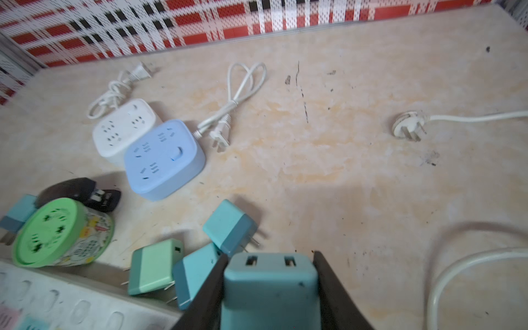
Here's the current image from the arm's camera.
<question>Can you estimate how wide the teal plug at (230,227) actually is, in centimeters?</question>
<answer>approximately 4.8 centimeters</answer>
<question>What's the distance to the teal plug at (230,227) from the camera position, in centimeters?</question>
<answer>approximately 19.2 centimeters</answer>
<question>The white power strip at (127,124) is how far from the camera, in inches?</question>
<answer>approximately 11.8 inches</answer>
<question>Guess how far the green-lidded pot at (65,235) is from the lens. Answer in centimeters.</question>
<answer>approximately 19.4 centimeters</answer>
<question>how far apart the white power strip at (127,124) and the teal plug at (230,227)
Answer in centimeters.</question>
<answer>approximately 24.8 centimeters</answer>
